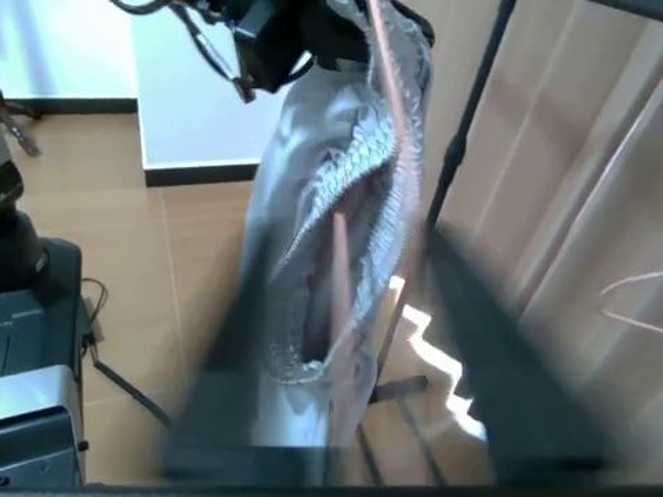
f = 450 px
Find the real distance, not the image one, between point (231,153) and point (107,187). (in meters) Return JSON.
Answer: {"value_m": 0.57}
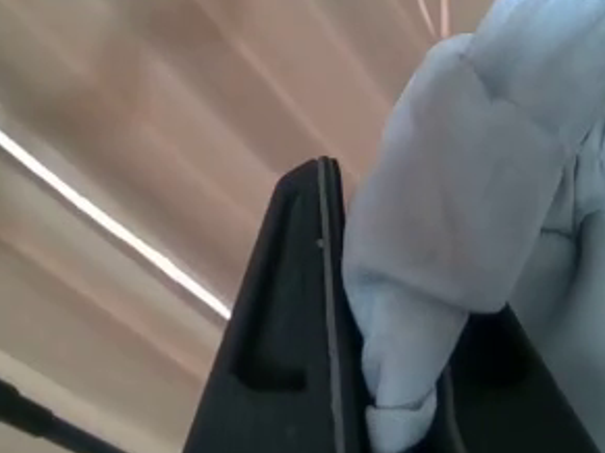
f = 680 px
Find the real distance, not the image one, between point (5,296) and point (132,167). (in meters) Return JSON.
Answer: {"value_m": 0.23}
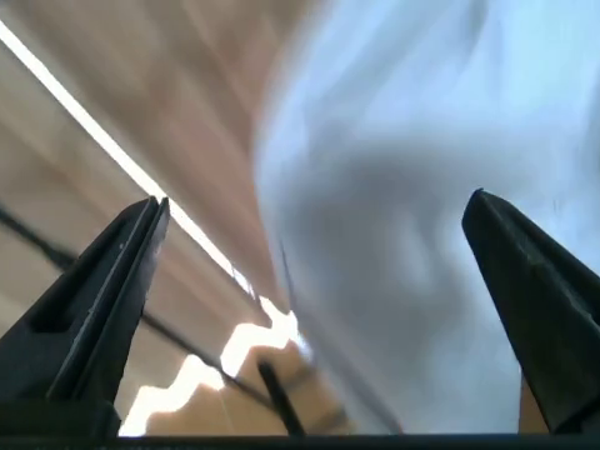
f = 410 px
Find the real distance, not the image one, between point (188,408) and point (198,376). (in meters) Return JSON.
Answer: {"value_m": 0.09}
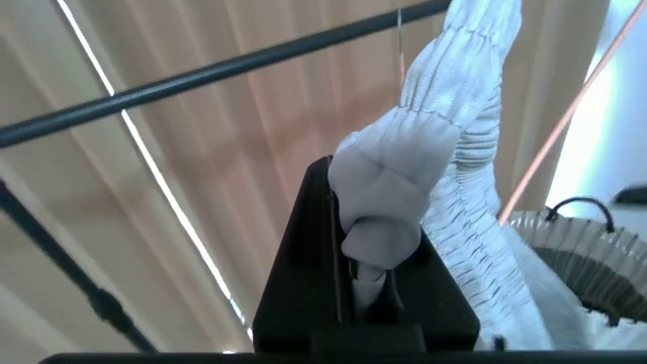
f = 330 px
Find the real distance, not the image one, between point (552,228) and point (338,96). (in meters) Return JSON.
Answer: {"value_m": 0.72}
